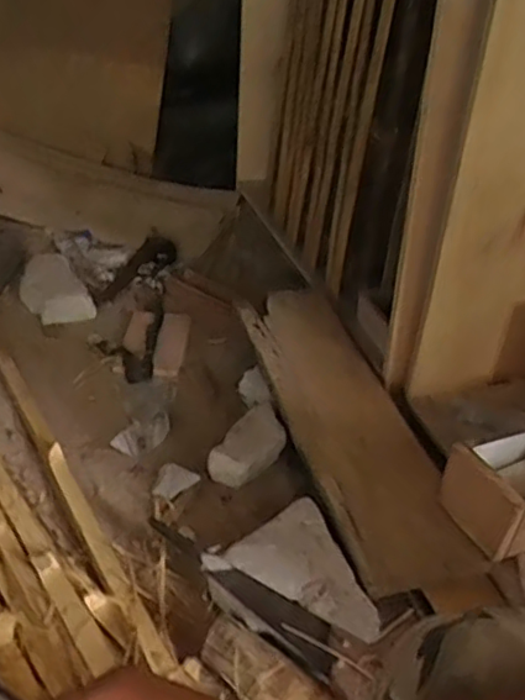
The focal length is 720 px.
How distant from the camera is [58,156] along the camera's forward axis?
1.964 metres

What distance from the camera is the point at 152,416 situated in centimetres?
125.3

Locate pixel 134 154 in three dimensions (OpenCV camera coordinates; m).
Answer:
(-0.354, -0.537, 1.941)

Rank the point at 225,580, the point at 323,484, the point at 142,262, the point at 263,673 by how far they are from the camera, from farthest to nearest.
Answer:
the point at 142,262 → the point at 323,484 → the point at 225,580 → the point at 263,673

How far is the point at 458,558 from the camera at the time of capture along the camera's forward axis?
1.003 meters

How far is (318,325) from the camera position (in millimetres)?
1308

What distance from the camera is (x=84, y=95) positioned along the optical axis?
6.252 feet

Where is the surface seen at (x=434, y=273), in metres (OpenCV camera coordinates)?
(0.276, -0.124, 1.168)

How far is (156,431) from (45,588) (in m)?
0.348

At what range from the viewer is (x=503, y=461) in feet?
3.455

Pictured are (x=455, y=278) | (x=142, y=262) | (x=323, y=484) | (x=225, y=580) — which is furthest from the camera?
(x=142, y=262)

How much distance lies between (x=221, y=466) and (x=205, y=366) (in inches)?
11.12

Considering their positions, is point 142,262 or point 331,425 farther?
point 142,262

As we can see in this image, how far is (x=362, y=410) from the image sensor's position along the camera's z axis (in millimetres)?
1161

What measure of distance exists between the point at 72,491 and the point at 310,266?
703 millimetres

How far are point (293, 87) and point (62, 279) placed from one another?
646mm

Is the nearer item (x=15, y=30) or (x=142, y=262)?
(x=142, y=262)

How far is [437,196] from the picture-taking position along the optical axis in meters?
1.054

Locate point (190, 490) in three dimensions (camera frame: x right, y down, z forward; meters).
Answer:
(-0.111, 0.216, 1.119)

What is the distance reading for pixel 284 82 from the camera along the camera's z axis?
1.560m

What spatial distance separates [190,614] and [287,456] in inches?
11.39

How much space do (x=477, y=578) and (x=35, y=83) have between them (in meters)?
1.685

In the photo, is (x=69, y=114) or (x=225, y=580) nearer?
(x=225, y=580)
